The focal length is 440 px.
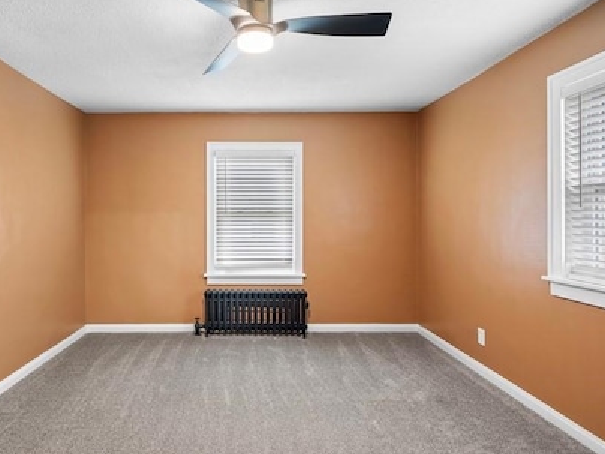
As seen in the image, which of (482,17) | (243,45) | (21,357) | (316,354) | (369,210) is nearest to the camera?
(243,45)

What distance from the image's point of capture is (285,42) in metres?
2.95

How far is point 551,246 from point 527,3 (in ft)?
4.81

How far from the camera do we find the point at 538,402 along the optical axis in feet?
10.3

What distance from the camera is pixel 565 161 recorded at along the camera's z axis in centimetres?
290

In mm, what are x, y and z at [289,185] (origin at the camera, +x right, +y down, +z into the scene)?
(-172, -484, 5023)

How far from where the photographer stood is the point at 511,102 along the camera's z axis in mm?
3403

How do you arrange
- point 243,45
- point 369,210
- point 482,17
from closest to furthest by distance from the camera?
point 243,45
point 482,17
point 369,210

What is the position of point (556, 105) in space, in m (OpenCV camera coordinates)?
(1.55, -0.76, 2.93)

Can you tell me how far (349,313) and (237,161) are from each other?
7.10ft

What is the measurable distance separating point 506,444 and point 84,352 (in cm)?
353

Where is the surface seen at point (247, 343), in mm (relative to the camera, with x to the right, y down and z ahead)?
(-585, 1199, 4493)

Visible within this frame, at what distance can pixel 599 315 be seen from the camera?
2682mm

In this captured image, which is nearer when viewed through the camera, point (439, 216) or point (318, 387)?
point (318, 387)

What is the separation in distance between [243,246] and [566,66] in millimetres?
3356

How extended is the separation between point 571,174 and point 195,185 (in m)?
3.47

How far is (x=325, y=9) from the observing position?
8.14 ft

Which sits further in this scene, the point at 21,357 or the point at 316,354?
the point at 316,354

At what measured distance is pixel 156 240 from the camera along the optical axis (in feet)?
15.8

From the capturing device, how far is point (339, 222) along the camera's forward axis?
200 inches

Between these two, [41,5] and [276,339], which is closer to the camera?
[41,5]

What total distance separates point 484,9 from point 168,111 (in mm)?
3282

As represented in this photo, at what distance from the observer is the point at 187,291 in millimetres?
4870
